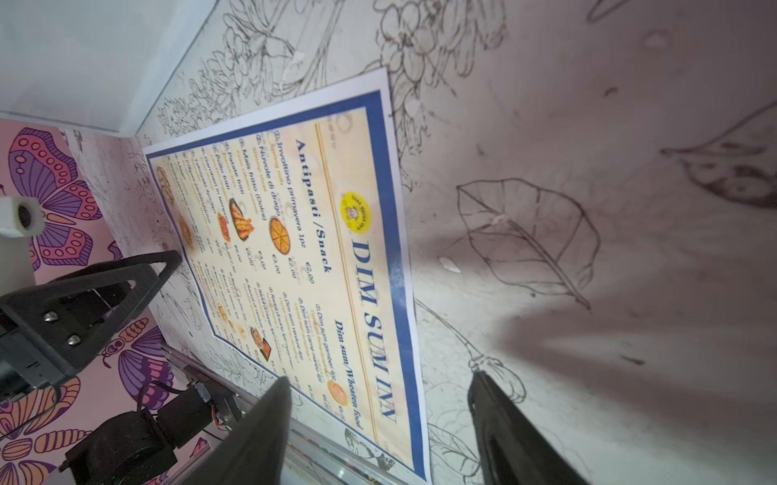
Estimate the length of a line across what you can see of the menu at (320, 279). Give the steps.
Actual size ≈ 21.1 cm
Endpoints: (263, 109), (378, 447)
Apparent size = √((378 - 263)² + (447 - 109)²) = 357 px
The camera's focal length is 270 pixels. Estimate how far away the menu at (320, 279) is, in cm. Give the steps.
Depth = focal length · actual size / apparent size = 270 · 21.1 / 357 = 16.0 cm
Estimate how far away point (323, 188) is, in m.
0.135
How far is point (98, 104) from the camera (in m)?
0.199
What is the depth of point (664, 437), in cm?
8.3
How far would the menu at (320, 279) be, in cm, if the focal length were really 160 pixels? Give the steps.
Depth = focal length · actual size / apparent size = 160 · 21.1 / 357 = 9.5 cm
